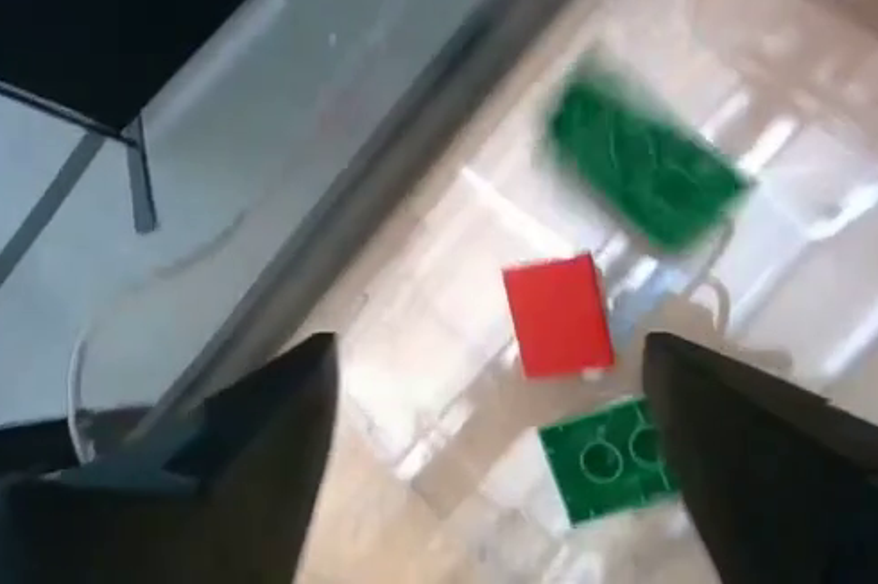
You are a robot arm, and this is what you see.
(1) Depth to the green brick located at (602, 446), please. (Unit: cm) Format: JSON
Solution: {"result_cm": 18.0}
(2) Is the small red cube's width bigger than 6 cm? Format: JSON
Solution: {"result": false}
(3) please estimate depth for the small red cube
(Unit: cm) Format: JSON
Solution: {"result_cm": 19.1}
